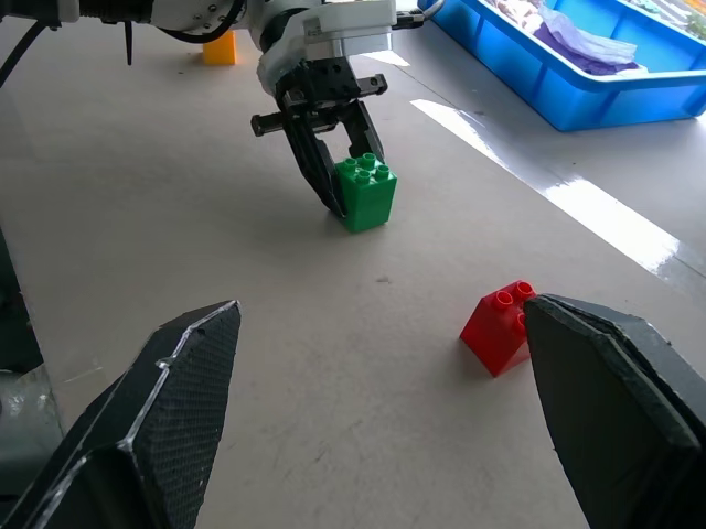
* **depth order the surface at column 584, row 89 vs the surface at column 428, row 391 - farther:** The surface at column 584, row 89
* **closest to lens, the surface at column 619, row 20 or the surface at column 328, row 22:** The surface at column 328, row 22
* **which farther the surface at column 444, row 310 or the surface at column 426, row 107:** The surface at column 426, row 107
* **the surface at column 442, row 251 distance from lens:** 28.9 cm
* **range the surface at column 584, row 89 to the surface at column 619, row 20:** 28.2 cm
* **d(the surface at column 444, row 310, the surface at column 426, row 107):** 24.3 cm
